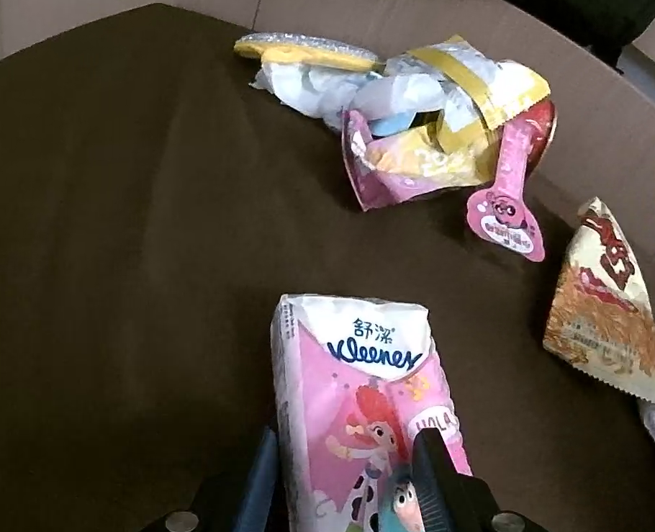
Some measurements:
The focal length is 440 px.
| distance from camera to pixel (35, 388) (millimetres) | 115 |
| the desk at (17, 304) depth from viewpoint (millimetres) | 130 |
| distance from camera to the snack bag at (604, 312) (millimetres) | 196 |
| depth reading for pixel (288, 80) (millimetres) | 257 |
